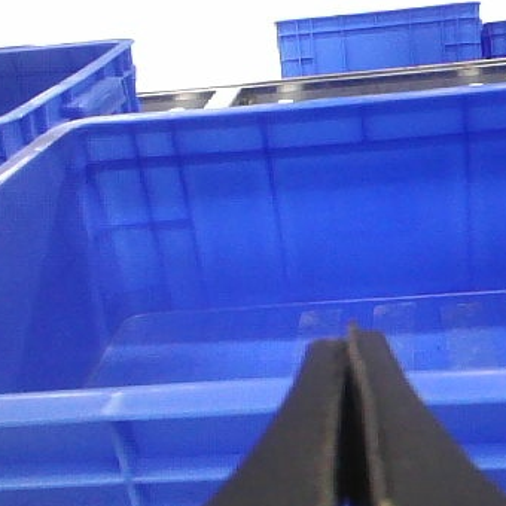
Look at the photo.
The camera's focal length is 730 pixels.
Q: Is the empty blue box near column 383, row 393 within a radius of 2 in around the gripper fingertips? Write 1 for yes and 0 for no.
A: 1
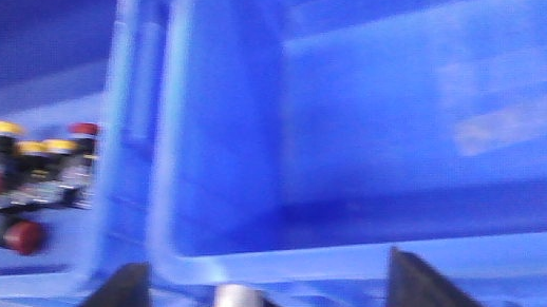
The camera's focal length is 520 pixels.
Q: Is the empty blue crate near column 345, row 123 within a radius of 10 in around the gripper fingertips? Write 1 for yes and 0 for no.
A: 0
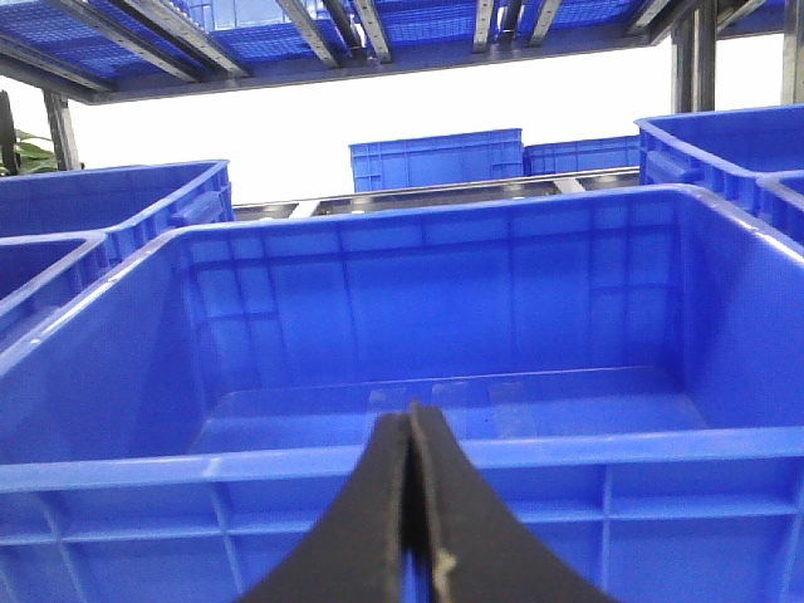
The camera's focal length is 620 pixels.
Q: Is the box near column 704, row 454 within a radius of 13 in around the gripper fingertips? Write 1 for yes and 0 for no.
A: 1
